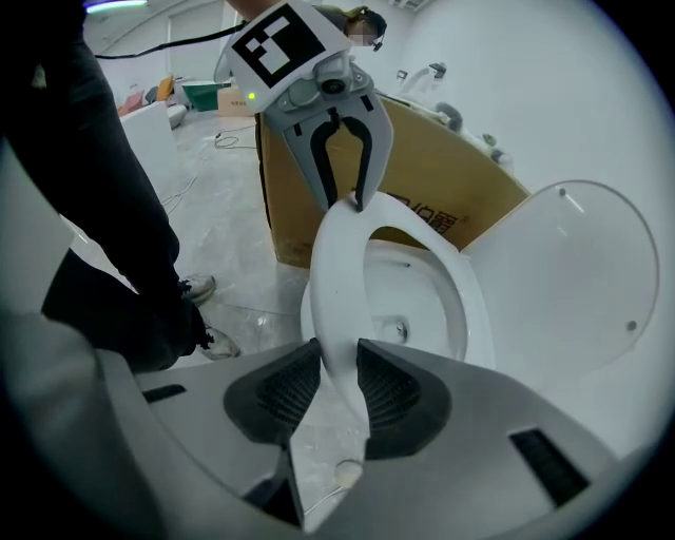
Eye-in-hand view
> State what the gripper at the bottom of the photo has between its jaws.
A white toilet seat
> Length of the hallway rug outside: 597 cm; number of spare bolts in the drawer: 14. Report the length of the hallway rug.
597 cm
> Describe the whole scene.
Two grippers are at a white toilet in a bright room with white walls and a pale floor, one of them marked with a black and white square tag. A large cardboard box stands behind the toilet, and someone in dark trousers is on the left. Another person's head and assorted items can be seen in the background.
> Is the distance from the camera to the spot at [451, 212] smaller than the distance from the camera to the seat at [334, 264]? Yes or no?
No.
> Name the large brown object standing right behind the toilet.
A cardboard box
